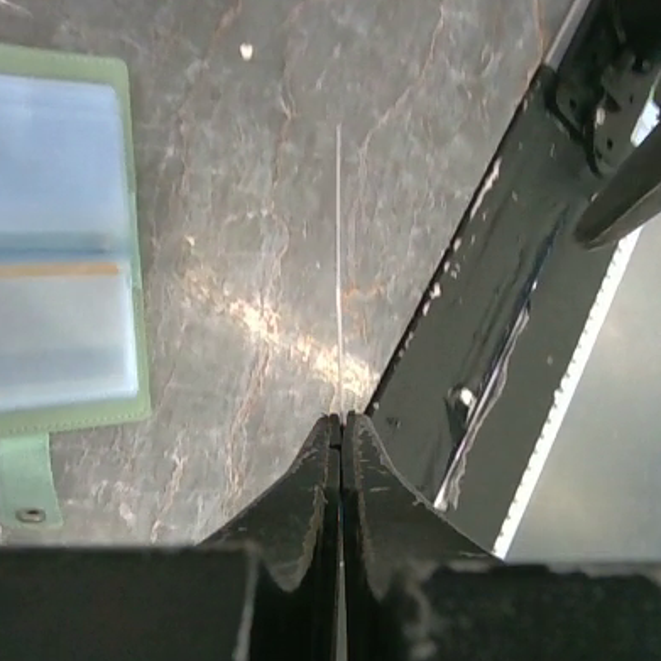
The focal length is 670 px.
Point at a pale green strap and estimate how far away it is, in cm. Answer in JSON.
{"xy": [26, 497], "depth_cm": 27.4}
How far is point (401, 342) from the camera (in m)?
0.369
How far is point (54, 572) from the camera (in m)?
0.033
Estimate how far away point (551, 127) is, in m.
0.421
